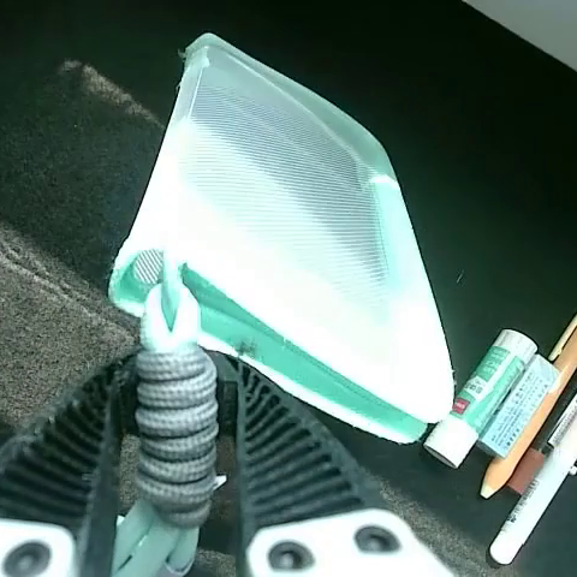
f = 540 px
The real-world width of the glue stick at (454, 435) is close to 2.1 cm.
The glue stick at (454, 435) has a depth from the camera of 30.4 cm.
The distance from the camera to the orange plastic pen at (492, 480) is 30.4 cm.
